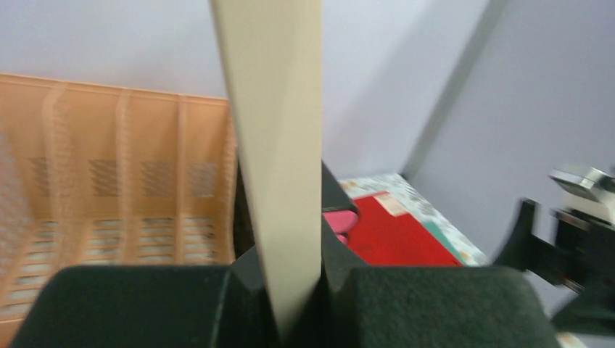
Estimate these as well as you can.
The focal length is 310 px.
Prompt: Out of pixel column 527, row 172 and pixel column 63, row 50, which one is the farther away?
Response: Pixel column 527, row 172

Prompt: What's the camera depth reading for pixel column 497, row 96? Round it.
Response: 82 centimetres

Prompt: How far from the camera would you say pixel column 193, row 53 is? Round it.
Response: 53 centimetres

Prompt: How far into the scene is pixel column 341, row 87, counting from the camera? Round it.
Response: 73 centimetres

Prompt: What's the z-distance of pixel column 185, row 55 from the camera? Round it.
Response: 52 centimetres

